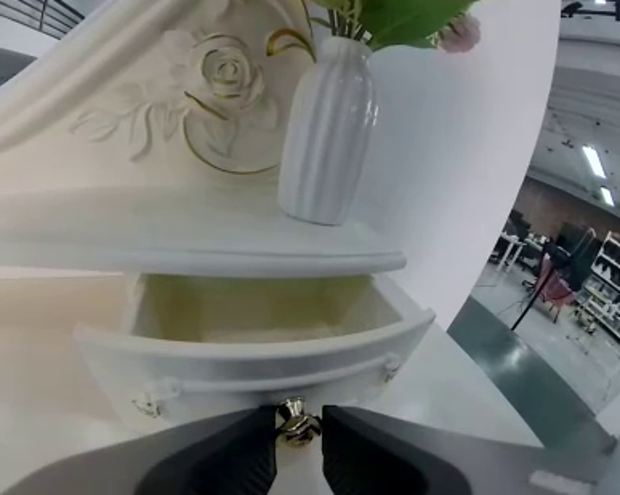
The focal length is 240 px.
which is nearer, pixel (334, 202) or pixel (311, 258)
pixel (311, 258)

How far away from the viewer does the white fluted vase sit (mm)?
150

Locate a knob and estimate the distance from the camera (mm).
(293, 420), 85 millimetres

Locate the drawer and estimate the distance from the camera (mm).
(260, 358), 82 millimetres

